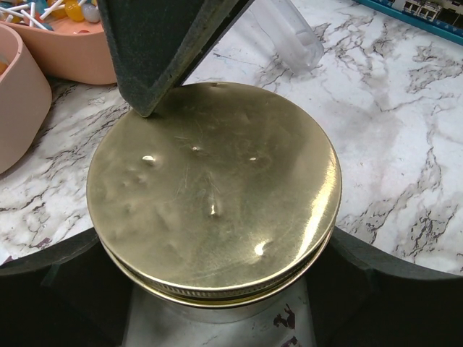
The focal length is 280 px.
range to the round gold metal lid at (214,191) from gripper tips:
6.5 centimetres.
